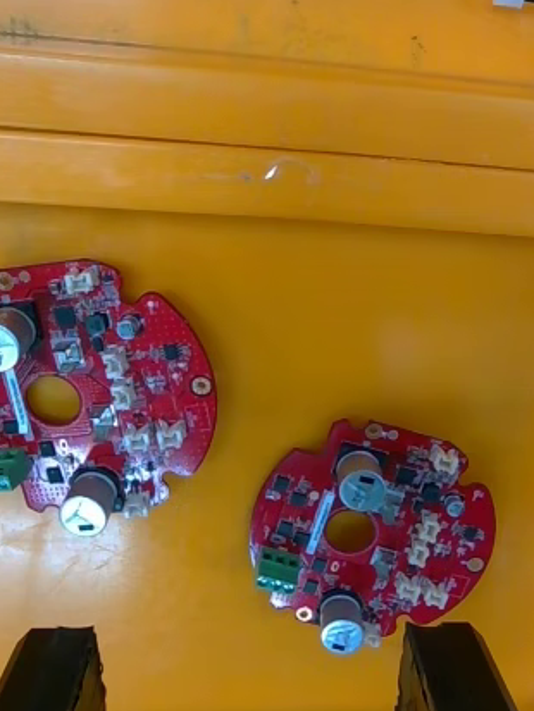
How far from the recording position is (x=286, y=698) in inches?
11.87

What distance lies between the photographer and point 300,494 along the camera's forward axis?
254 mm

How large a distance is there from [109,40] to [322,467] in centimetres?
15.9

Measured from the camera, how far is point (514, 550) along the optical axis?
282 mm

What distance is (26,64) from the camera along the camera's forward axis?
0.132 metres

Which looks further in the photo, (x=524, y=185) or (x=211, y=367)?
(x=211, y=367)

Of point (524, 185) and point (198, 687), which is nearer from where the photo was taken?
point (524, 185)

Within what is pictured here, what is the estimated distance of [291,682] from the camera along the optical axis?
0.977ft

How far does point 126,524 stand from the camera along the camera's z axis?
0.840 ft

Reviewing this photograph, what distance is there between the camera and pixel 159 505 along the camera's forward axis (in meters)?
0.253

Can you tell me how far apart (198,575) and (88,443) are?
0.253 feet

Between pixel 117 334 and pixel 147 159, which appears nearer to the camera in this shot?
pixel 147 159

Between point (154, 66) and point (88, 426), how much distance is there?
12.8 cm

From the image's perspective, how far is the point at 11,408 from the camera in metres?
0.225

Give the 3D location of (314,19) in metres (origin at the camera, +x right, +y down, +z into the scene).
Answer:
(0.014, -0.099, 0.195)

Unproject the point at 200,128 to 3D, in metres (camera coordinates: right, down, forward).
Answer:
(-0.014, -0.048, 0.142)

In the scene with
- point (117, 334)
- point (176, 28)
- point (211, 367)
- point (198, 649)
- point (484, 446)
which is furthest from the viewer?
point (198, 649)

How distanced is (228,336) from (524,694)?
0.741 feet

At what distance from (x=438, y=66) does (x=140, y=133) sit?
110mm

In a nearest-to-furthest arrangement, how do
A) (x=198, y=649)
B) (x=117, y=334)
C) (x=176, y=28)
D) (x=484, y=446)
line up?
(x=176, y=28) → (x=117, y=334) → (x=484, y=446) → (x=198, y=649)

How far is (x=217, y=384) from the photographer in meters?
0.237

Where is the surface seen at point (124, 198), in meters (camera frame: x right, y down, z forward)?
(-0.031, -0.034, 0.146)

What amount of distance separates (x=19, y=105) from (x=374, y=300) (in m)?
0.134
